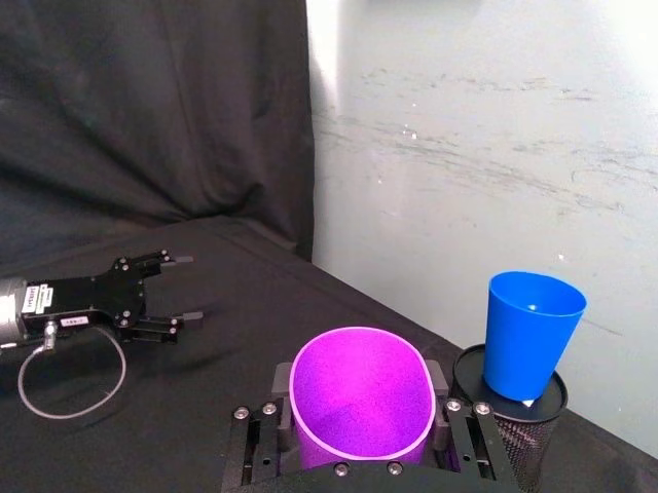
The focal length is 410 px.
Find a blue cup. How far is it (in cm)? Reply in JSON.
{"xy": [519, 293], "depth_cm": 31.7}
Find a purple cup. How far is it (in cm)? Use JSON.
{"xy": [362, 392], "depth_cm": 16.9}
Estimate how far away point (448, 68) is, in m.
0.702
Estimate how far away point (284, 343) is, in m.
0.506
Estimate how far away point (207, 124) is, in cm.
75.8
